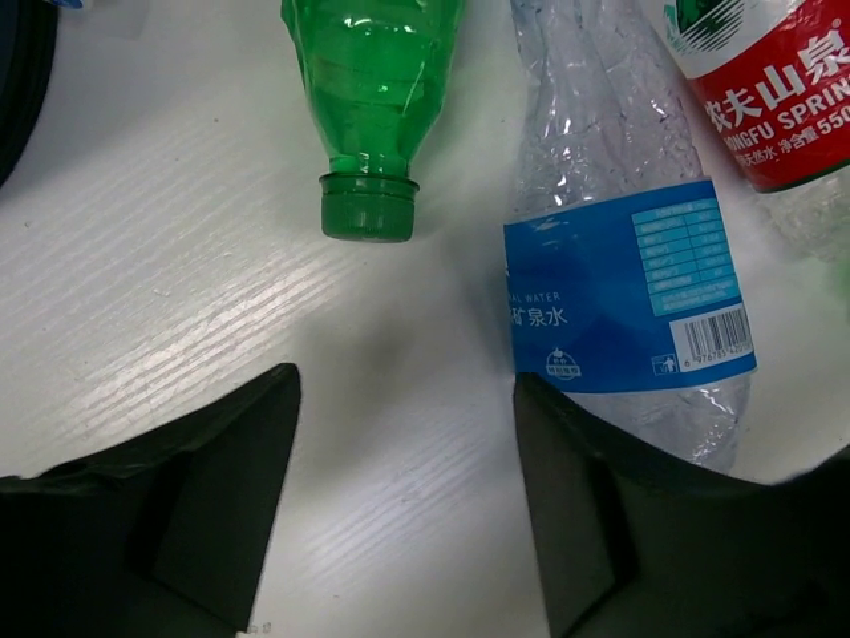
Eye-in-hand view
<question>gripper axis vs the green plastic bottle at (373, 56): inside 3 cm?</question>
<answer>no</answer>
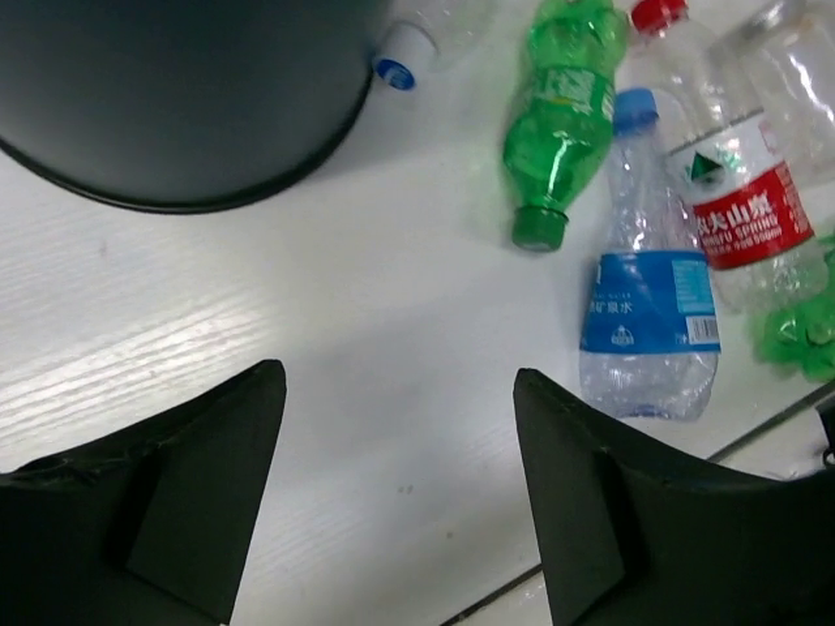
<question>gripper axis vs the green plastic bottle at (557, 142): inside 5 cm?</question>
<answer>no</answer>
